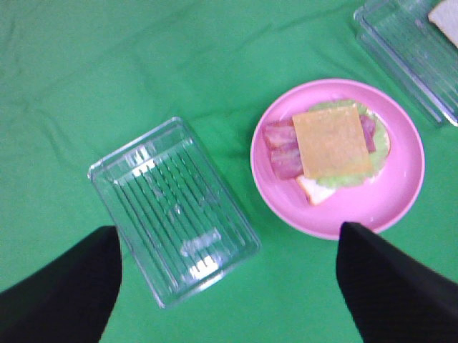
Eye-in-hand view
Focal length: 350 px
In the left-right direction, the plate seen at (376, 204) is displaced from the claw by 19.1 centimetres to the right.
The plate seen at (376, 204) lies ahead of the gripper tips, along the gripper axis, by 29.2 centimetres.
